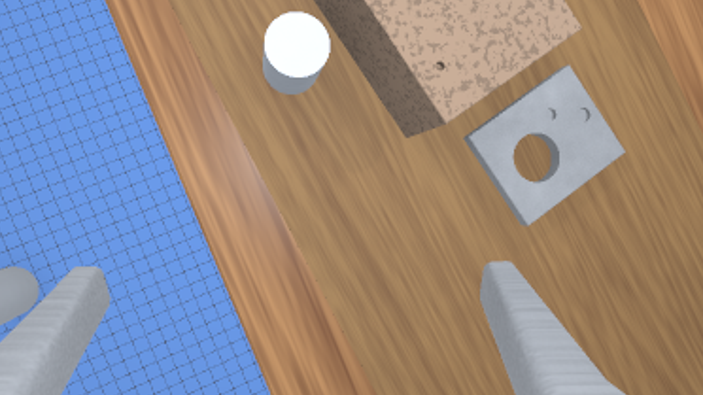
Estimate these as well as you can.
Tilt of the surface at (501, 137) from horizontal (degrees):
0
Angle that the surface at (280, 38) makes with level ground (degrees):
0
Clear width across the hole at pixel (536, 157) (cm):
3
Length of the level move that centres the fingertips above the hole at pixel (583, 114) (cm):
22
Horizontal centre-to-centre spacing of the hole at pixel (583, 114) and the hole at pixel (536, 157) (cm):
4
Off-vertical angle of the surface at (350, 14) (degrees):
0
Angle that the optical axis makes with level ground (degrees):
80
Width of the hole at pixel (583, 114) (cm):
1
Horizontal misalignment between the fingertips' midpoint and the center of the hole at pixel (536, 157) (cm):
18
